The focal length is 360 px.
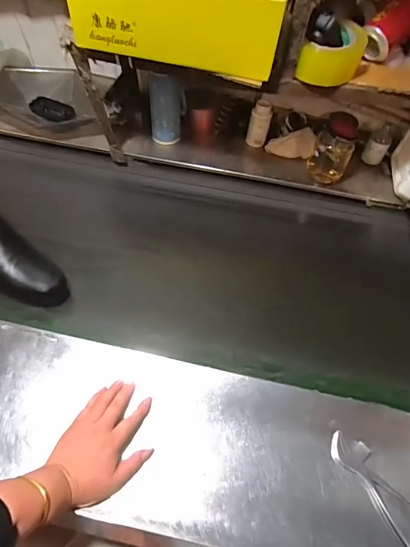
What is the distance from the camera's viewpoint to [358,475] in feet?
1.665

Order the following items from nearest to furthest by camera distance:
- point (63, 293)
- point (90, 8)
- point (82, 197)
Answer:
point (90, 8), point (63, 293), point (82, 197)

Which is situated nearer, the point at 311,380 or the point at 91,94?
the point at 311,380

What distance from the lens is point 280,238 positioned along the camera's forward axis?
32.37 inches

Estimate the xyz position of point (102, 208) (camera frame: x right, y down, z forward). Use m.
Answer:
(-0.241, -0.151, 0.850)

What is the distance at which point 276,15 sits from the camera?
522 millimetres

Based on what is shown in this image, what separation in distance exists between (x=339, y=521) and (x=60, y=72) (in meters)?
1.119

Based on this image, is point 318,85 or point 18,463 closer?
point 18,463

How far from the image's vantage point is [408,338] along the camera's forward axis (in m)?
0.647

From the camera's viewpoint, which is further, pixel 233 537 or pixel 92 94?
pixel 92 94

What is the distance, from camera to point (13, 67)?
92.4 cm

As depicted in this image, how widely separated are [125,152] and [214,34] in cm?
38.4

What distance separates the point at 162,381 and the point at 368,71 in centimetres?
63.4

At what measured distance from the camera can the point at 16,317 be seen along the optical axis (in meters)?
0.676

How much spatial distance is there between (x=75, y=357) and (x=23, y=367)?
0.076 m

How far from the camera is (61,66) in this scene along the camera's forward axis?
39.28 inches

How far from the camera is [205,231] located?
0.871m

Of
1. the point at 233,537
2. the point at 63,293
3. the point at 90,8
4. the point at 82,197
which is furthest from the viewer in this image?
the point at 82,197

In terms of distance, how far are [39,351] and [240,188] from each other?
56.2cm

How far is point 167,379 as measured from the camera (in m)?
0.579

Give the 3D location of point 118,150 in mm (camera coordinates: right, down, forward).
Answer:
(-202, -287, 850)

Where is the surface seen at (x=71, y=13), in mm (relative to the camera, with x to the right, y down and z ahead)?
(-209, -406, 569)

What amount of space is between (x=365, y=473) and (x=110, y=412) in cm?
36.6
